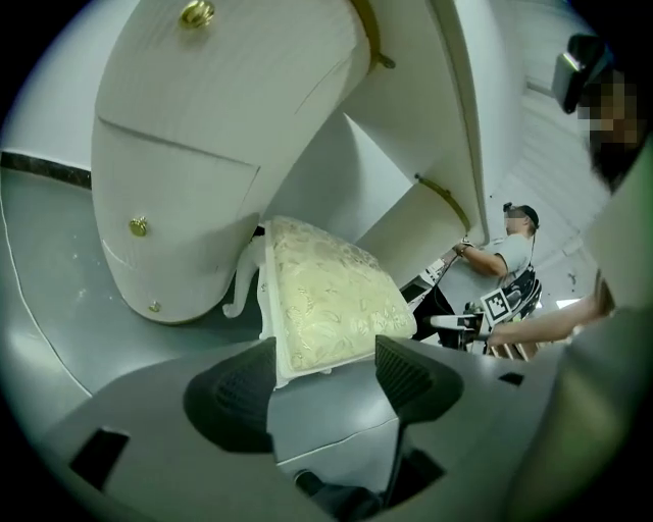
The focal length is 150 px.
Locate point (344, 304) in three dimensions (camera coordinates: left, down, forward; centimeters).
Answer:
(-2.2, 6.3, 20.7)

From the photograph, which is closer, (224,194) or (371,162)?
(224,194)

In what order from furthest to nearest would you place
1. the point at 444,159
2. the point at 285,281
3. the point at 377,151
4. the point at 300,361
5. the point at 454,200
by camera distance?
the point at 377,151, the point at 454,200, the point at 444,159, the point at 285,281, the point at 300,361

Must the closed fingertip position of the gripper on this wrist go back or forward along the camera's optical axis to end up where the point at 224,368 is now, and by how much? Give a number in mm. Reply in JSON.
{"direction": "back", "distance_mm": 61}

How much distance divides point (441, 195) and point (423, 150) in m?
0.16

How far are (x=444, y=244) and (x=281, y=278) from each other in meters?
0.52

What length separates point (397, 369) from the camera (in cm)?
6.1

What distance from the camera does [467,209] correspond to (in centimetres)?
34.8

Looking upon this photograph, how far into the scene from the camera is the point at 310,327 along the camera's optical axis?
15.6cm

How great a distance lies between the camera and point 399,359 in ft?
0.20

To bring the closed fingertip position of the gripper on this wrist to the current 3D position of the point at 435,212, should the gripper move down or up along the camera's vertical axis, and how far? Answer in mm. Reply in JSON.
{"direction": "up", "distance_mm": 202}

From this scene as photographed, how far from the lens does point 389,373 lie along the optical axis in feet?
0.22

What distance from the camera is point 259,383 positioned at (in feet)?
0.21

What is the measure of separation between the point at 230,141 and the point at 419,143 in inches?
16.39

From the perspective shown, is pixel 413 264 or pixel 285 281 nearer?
pixel 285 281

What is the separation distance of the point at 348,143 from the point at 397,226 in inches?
17.68

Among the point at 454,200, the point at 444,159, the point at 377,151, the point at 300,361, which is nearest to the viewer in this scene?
the point at 300,361

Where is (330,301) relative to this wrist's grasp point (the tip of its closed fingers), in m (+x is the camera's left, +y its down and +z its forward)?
(0.005, 0.002, 0.086)

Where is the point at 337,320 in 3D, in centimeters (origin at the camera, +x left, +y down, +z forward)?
(-1.1, 7.6, 18.1)

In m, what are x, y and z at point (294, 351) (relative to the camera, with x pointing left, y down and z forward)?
(0.032, 0.089, 0.134)

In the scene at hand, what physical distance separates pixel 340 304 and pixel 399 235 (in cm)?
41.1

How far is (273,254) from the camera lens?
20.8 cm

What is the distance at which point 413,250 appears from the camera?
1.598 feet

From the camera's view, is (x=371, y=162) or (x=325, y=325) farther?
(x=371, y=162)

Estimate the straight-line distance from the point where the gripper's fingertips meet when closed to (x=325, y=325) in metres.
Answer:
0.06

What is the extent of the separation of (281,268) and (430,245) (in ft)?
1.60

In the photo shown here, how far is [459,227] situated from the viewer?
39.7 centimetres
